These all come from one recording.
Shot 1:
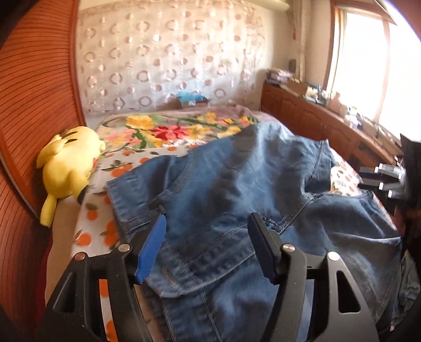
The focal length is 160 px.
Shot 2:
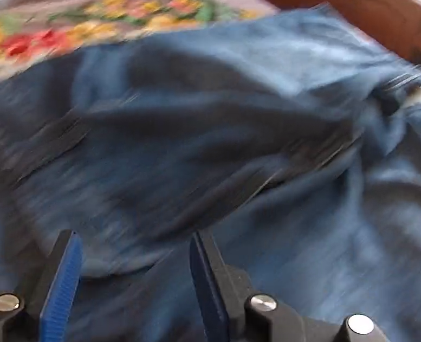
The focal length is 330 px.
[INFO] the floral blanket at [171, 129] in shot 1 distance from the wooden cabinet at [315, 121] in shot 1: 139.9 cm
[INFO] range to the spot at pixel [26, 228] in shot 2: 18.7 cm
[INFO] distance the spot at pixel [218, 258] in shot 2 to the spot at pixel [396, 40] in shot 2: 157.7 cm
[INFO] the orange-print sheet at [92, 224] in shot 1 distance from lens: 18.9 cm
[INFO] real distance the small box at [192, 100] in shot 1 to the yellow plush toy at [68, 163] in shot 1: 160.5 cm
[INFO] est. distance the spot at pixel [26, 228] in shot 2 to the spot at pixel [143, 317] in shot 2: 9.8 cm
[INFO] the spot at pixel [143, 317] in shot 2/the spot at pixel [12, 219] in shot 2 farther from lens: the spot at pixel [12, 219] in shot 2
